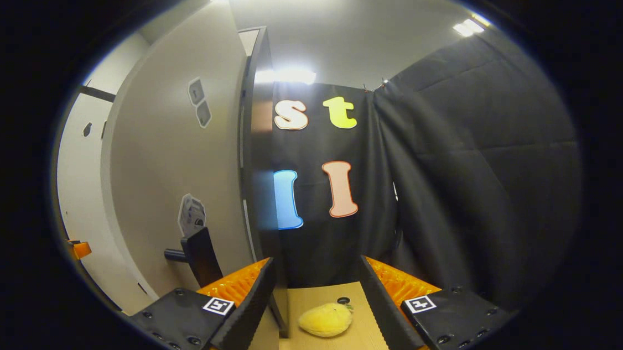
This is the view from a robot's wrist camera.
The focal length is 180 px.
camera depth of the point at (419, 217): 72.6 centimeters
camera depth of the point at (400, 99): 85.7 centimeters
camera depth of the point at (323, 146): 95.4 centimeters
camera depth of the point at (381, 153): 100.9 centimeters
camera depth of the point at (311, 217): 84.4 centimeters
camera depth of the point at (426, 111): 68.1 centimeters
